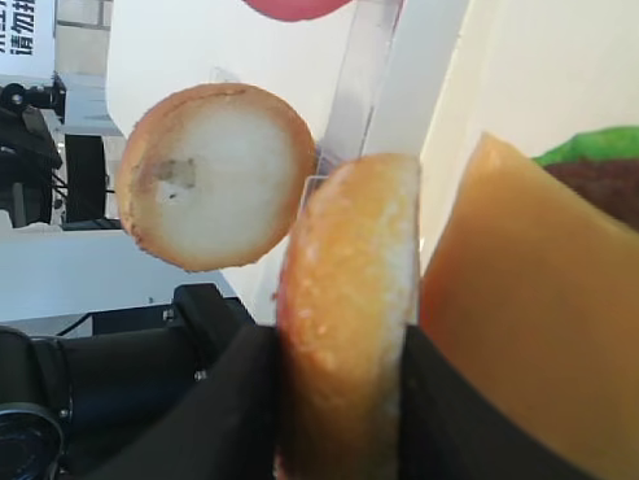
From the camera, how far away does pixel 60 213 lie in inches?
94.44

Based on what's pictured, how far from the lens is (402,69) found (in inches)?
9.60

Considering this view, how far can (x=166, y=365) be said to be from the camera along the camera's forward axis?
443mm

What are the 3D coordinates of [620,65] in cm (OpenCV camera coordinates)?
(9.0, -5.2, 19.0)

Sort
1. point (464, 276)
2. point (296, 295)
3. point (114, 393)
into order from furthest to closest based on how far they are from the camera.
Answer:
point (114, 393)
point (464, 276)
point (296, 295)

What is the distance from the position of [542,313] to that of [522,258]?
14 millimetres

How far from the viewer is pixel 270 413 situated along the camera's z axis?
110 mm

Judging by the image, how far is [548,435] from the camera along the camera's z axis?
0.15 meters

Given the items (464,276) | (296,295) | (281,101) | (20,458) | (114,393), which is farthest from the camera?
(114,393)

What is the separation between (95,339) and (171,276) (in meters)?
0.53

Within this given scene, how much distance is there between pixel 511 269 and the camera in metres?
0.16

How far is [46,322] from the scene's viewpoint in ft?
2.85

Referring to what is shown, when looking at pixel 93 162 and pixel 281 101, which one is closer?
pixel 281 101

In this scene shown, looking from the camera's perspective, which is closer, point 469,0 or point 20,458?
point 469,0

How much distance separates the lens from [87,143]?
2339 millimetres

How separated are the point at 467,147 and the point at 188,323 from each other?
11.42 inches

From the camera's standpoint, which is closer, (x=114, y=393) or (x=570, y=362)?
(x=570, y=362)

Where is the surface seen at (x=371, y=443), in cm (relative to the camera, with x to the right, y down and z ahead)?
(0.8, 3.3, 10.3)

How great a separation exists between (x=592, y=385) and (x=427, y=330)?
0.174 feet

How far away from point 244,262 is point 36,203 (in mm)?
2279

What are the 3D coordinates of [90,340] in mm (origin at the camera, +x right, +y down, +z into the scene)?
(-157, 69, 440)

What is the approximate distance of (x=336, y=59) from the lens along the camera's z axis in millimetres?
315

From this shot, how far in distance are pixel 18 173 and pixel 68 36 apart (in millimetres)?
564
